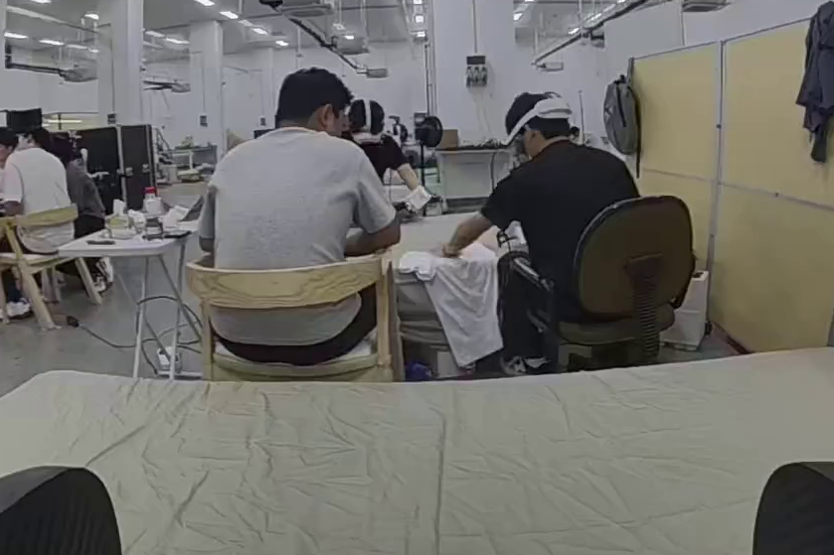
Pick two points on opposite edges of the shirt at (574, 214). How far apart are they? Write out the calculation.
Real span ~ 43.0 cm
Edge pixels: (528, 256), (626, 168)
Apparent span = sqrt((626 - 528)**2 + (256 - 168)**2) = 132 px
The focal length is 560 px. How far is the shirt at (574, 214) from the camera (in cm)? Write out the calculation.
Distance from the camera = focal length * real span / apparent span = 560 * 43.0 / 132 = 182.4 cm
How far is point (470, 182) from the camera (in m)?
6.444
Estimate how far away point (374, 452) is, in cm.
90.4
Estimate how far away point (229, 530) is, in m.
0.679
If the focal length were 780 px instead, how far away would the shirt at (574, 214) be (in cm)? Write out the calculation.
Distance from the camera = focal length * real span / apparent span = 780 * 43.0 / 132 = 254.1 cm
